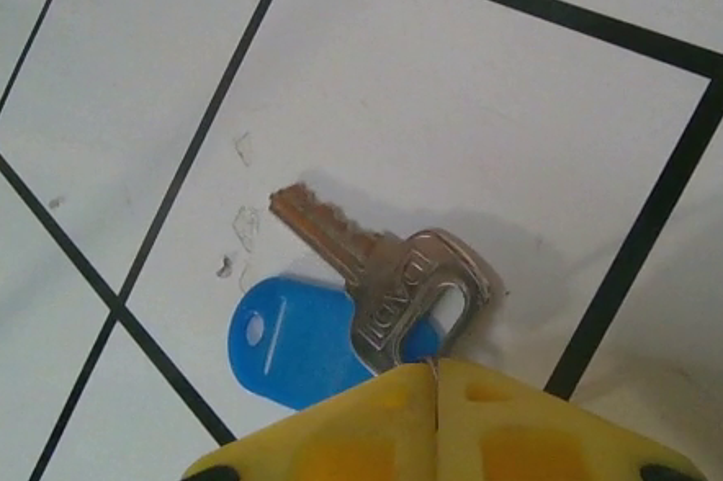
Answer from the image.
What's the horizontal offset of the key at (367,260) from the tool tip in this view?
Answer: left 1.2 cm
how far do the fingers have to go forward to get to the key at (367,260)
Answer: 2.7 cm
